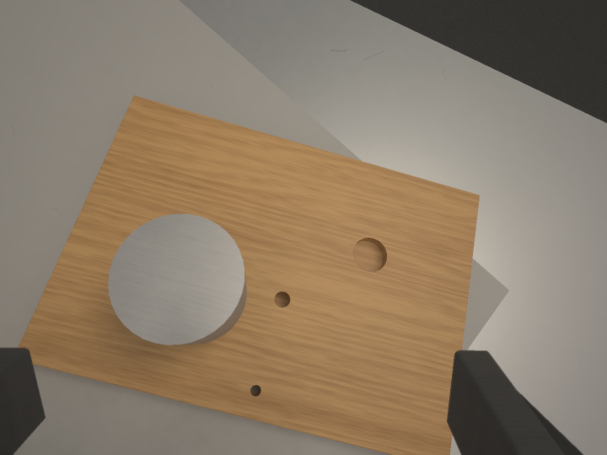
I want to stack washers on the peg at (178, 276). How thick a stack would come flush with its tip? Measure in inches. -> 2
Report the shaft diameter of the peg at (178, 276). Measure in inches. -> 2
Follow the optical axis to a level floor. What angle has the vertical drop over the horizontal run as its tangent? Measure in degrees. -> 72
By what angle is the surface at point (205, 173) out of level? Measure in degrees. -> 0
